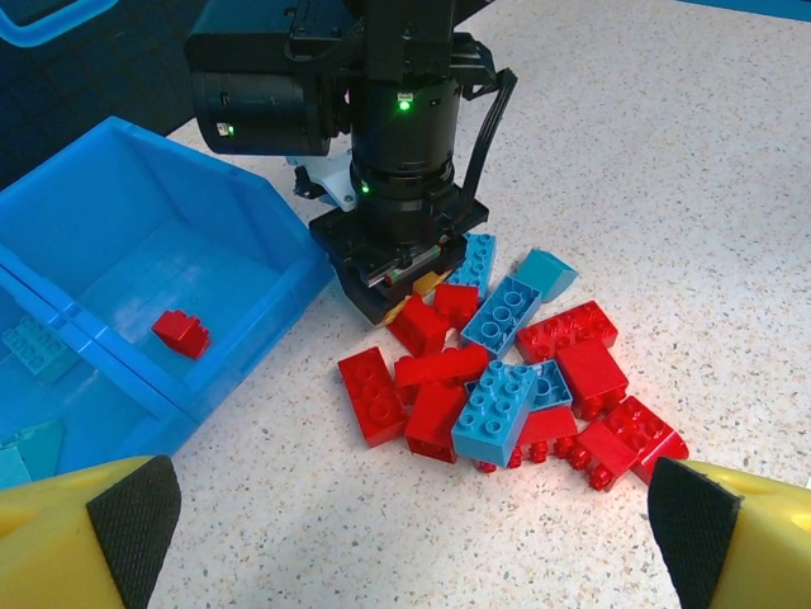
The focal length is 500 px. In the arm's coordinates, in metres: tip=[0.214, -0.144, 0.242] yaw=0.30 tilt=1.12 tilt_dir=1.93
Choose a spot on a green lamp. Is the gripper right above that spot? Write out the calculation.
Green lamp: at (406, 104)
Going straight down, the gripper lands: below the picture
Gap right in the picture: about -0.007 m
Gap up in the picture: about 0.182 m
Picture right, in the arm's axes = (cos(yaw), sin(yaw)) = (cos(0.30), sin(0.30)) = (0.955, 0.296)
Picture up, in the arm's axes = (-sin(yaw), cos(yaw)) = (-0.296, 0.955)
Move = gap right * picture right + gap up * picture up = -0.007 * (0.955, 0.296) + 0.182 * (-0.296, 0.955) = (-0.061, 0.172) m
New position = tip + move = (0.214, -0.144) + (-0.061, 0.172) = (0.153, 0.028) m
Length of the move = sqrt((-0.061)^2 + 0.172^2) = 0.182 m
Lined up (within 0.02 m)? 0.182 >= 0.02, so no
